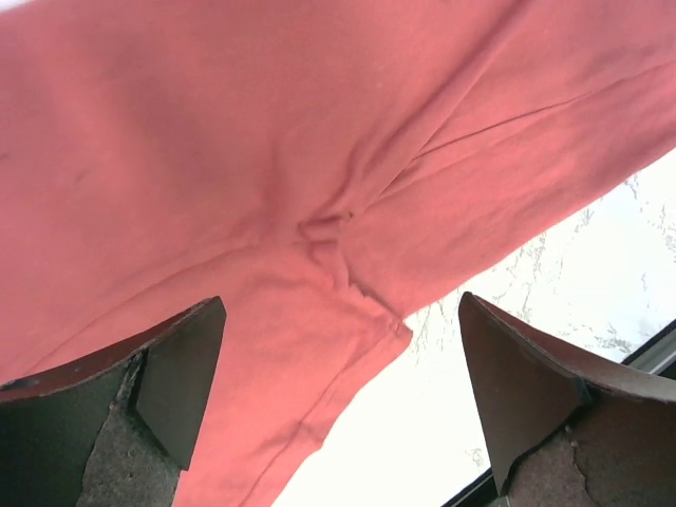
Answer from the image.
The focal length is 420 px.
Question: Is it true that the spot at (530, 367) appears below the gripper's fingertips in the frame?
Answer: yes

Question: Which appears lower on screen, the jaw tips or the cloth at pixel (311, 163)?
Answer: the jaw tips

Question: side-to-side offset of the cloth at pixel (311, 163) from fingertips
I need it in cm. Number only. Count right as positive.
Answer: -1.6

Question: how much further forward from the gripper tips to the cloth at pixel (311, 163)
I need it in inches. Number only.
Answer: 4.1

